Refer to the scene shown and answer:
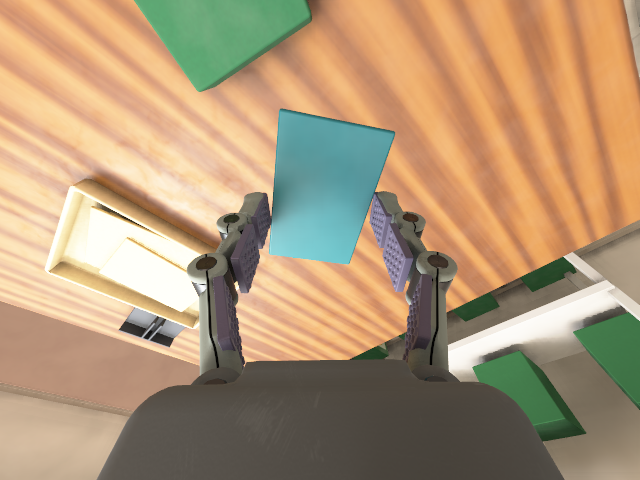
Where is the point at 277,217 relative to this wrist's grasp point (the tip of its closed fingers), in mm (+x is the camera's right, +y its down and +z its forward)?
(-28, -3, 13)

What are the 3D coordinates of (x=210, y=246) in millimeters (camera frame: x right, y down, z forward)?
(-221, 13, 484)

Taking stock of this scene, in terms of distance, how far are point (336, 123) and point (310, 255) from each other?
8.8 cm

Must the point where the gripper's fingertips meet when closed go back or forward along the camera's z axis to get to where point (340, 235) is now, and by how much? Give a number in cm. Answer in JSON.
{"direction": "forward", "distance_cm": 2.2}

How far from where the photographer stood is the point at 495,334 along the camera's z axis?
100.5 cm

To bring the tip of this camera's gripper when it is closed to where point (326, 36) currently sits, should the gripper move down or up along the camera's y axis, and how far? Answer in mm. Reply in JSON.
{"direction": "up", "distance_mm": 234}

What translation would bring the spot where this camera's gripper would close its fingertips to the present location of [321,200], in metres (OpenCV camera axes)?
(0.000, -0.013, 0.006)

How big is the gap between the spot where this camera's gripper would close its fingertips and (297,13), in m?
0.23

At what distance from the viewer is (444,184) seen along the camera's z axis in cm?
40.8

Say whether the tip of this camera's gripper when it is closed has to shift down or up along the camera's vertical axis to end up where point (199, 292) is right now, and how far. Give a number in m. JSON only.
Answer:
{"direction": "down", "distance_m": 0.032}

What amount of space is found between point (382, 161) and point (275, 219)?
0.07 m

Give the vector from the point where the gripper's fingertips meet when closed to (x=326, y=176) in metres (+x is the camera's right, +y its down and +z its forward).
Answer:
(0.003, -0.025, -0.004)

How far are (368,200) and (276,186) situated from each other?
56mm

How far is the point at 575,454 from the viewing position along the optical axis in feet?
3.43

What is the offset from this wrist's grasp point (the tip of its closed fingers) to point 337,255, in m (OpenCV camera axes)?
(0.012, 0.022, 0.033)

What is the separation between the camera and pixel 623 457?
0.96 meters

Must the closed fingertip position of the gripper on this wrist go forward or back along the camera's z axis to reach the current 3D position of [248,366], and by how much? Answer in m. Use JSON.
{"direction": "back", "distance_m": 0.085}

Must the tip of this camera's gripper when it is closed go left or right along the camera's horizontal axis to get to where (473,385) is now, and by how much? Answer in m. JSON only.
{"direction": "right", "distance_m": 0.030}

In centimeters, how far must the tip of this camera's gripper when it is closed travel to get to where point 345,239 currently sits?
3.1

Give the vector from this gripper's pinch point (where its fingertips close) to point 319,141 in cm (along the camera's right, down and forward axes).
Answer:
(-0.1, -4.0, -1.5)
